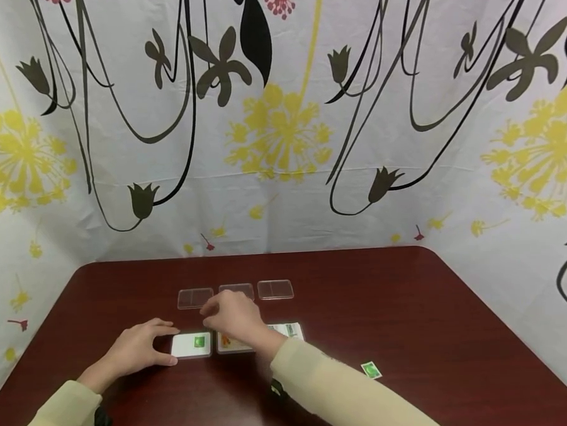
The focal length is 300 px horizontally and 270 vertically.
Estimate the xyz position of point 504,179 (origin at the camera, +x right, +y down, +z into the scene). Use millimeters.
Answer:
(460, -79, 703)

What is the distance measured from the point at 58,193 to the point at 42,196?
0.033 m

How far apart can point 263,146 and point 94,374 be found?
22.03 inches

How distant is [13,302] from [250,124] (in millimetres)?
619

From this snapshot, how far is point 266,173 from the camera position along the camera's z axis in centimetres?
71.9

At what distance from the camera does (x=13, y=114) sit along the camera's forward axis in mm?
469

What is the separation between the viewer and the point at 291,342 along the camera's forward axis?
17.57 inches

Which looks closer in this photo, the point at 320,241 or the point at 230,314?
the point at 230,314

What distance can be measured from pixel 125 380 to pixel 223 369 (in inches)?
7.18

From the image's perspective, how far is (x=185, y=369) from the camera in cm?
55.0

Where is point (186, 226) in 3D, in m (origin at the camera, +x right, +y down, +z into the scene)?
(-0.254, 0.039, 0.759)

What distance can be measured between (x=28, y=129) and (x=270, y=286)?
0.634 m

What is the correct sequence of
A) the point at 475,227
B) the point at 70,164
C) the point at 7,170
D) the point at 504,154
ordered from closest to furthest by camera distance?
1. the point at 7,170
2. the point at 70,164
3. the point at 504,154
4. the point at 475,227

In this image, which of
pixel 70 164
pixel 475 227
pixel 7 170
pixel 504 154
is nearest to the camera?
pixel 7 170

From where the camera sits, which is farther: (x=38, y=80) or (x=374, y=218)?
(x=374, y=218)

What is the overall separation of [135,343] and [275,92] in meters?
0.582

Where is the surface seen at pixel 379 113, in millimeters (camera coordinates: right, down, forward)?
(204, -240, 679)

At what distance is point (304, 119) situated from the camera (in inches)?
25.46

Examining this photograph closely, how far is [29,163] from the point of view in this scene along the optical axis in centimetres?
51.7

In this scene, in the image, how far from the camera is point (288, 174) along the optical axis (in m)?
0.720

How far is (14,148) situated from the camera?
18.99 inches

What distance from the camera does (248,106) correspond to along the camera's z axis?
623 mm
